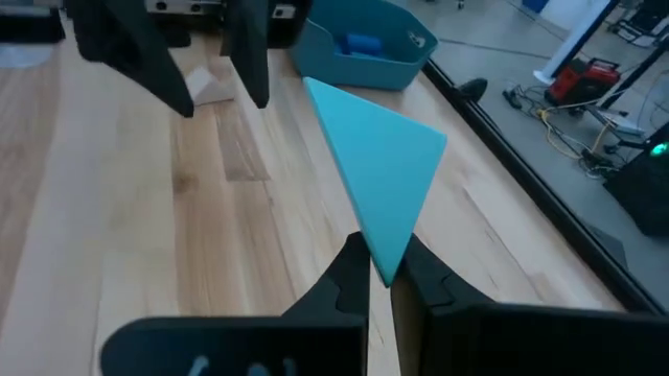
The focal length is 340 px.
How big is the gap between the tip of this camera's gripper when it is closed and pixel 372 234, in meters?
0.021

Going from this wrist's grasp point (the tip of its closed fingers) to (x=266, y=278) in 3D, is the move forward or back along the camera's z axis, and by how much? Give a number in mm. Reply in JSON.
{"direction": "forward", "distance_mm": 132}

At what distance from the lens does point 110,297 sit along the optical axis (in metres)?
0.205

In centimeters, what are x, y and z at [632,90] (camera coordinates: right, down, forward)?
(270.7, -90.3, 308.6)

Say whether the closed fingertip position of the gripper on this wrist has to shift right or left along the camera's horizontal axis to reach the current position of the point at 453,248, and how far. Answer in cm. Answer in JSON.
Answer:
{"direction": "right", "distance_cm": 9.5}

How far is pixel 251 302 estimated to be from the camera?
0.737 feet

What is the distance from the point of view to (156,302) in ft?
0.686

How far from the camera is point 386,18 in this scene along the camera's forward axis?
55.0 centimetres

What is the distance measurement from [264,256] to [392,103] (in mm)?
314

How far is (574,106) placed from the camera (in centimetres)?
292.1

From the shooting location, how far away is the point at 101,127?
0.978 ft

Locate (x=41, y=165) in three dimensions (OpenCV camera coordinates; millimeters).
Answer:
(-228, -17, 257)

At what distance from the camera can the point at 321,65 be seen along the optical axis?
429 mm

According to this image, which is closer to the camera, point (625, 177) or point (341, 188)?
point (341, 188)

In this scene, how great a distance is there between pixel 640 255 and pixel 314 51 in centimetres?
229.0

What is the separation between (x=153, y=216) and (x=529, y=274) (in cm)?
33.2

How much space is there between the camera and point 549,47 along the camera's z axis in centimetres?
401.6

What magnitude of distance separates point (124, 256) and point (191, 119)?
6.39 inches

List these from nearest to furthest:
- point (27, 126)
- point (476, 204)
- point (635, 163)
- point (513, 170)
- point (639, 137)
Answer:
1. point (27, 126)
2. point (476, 204)
3. point (513, 170)
4. point (635, 163)
5. point (639, 137)

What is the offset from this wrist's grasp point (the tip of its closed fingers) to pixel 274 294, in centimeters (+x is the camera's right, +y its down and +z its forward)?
(-5.5, 5.5, 12.4)

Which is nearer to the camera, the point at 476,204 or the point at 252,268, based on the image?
the point at 252,268

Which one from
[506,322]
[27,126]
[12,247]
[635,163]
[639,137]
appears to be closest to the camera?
[506,322]

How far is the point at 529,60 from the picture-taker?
11.726ft

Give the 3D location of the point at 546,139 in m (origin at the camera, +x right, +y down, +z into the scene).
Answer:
(1.529, -0.361, 2.481)

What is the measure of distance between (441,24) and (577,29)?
3.990 feet

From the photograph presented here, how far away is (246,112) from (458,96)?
0.330 meters
